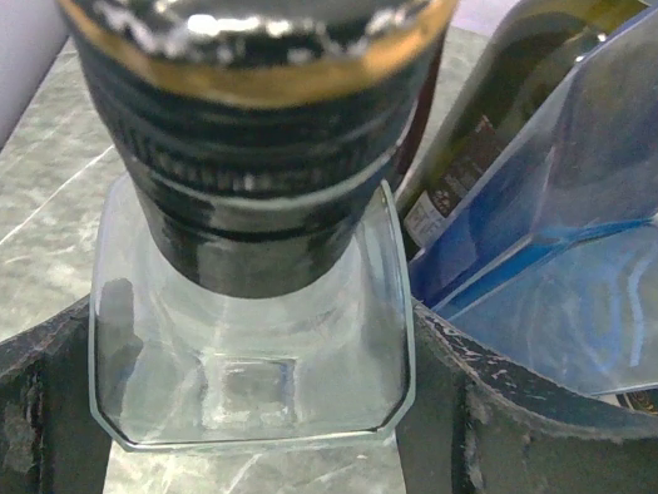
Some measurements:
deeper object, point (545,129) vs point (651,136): point (545,129)
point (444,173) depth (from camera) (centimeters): 27.3
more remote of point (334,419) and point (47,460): point (334,419)
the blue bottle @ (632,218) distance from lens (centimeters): 9.9
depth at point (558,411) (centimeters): 7.2
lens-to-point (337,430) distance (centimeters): 11.4
